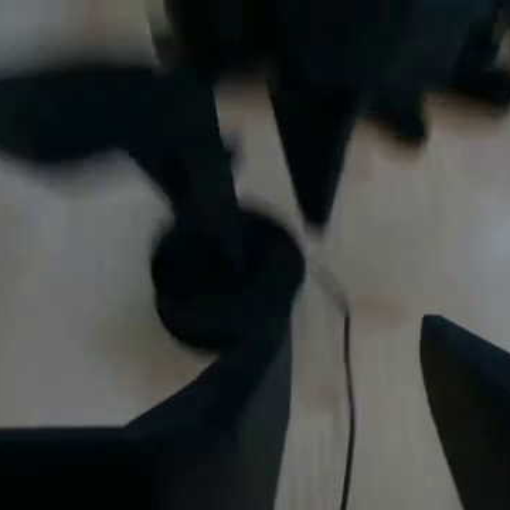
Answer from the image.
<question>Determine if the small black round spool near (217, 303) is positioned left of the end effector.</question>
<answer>Yes.</answer>
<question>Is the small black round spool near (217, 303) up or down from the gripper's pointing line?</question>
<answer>down</answer>
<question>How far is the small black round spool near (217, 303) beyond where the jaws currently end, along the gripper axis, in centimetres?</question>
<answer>10.9</answer>
